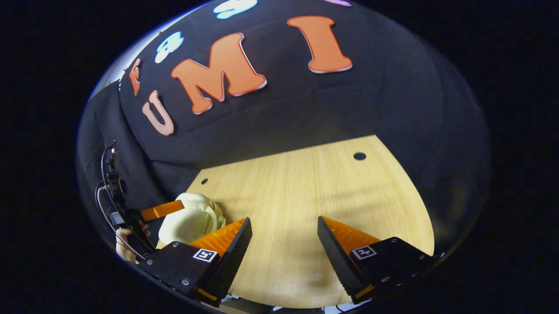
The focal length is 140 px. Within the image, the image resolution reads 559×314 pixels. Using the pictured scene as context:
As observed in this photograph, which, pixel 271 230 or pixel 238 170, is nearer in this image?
pixel 271 230

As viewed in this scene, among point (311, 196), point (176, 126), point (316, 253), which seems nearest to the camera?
point (316, 253)

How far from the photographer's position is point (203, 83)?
40.0cm

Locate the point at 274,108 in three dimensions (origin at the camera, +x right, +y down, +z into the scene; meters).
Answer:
(-0.019, -0.221, 0.489)

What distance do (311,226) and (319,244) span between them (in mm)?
73

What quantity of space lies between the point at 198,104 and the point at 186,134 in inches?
9.32

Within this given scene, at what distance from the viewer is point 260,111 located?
1.657 ft

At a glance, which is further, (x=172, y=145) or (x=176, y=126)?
(x=172, y=145)

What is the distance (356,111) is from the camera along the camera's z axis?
44.9 cm

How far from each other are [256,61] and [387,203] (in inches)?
26.21

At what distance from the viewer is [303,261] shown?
282 mm

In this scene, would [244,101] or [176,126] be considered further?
[176,126]

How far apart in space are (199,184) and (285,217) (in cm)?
62.9

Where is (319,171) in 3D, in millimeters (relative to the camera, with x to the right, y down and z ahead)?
(159, 49, 546)

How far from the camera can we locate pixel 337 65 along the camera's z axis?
0.320 meters

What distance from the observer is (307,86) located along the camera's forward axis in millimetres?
403

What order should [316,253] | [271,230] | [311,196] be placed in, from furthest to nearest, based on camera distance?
[311,196], [271,230], [316,253]

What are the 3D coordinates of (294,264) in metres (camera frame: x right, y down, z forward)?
(0.040, 0.327, 0.282)

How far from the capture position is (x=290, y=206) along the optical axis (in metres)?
0.460

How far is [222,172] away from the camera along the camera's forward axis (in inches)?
31.05

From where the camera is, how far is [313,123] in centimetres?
52.8

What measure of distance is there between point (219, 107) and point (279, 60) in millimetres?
312

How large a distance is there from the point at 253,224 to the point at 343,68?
2.241ft
